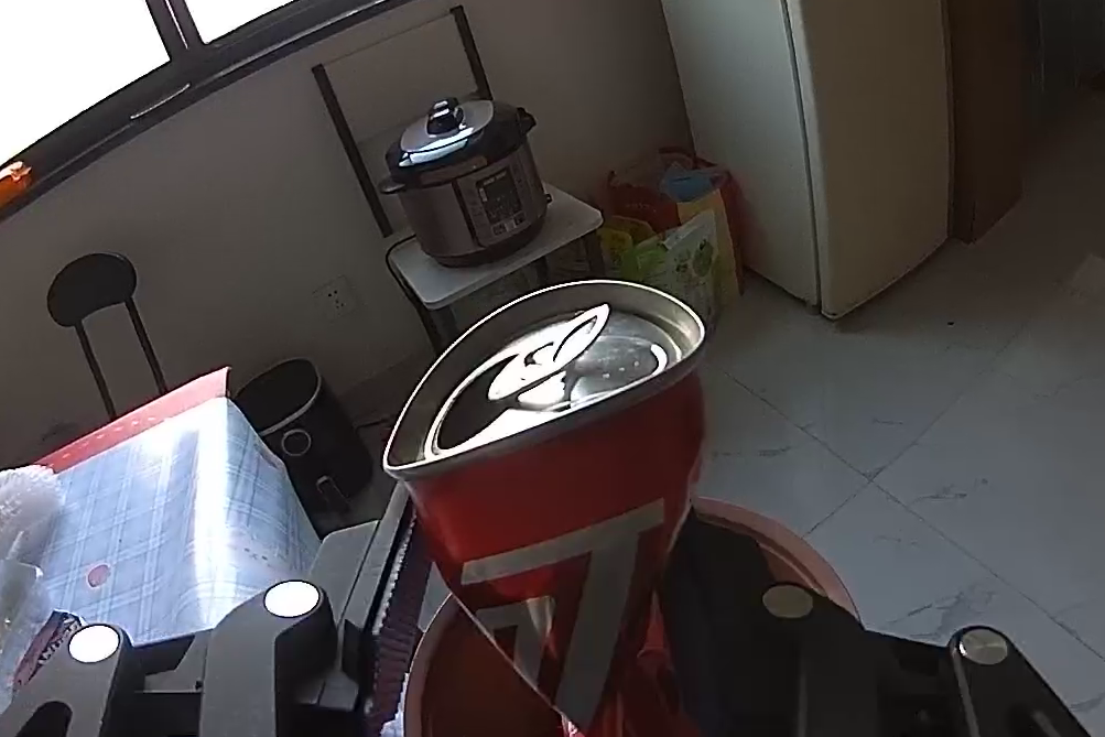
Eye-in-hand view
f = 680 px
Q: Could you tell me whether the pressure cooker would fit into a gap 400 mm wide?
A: Yes
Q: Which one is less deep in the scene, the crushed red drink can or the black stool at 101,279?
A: The crushed red drink can
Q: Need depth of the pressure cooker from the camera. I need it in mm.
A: 1182 mm
